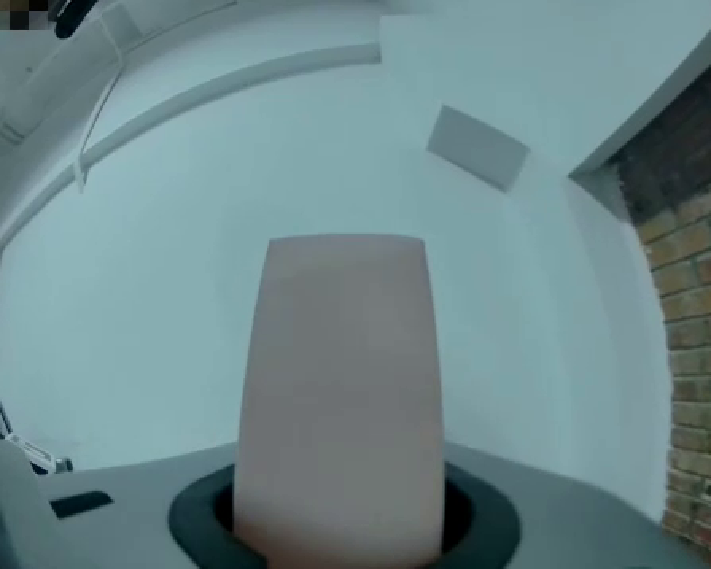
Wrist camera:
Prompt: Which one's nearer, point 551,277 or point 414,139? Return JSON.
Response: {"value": "point 551,277"}

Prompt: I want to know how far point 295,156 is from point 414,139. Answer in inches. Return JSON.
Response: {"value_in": 12.8}

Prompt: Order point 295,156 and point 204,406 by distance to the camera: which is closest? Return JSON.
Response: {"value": "point 204,406"}

